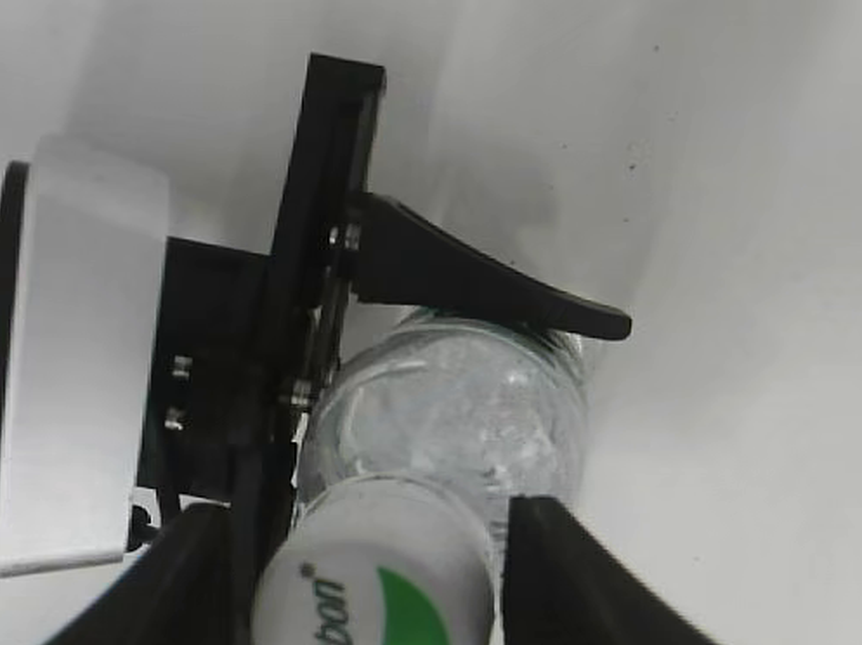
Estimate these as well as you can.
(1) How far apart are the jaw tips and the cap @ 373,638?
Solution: 16 mm
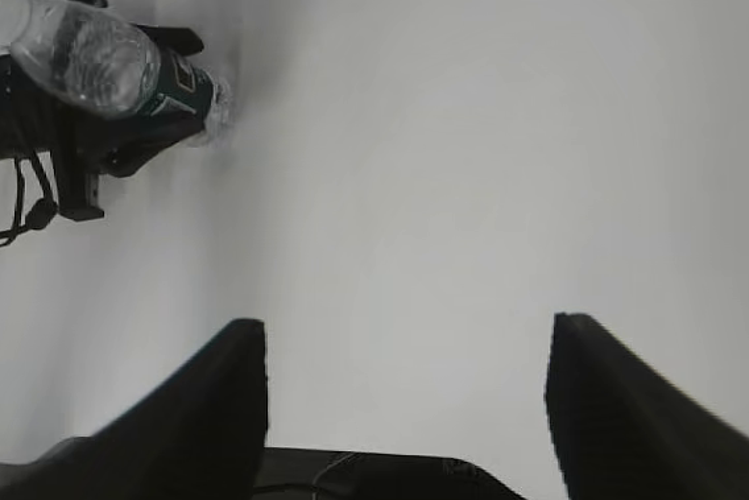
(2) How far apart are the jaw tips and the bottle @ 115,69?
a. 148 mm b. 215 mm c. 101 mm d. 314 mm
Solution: d
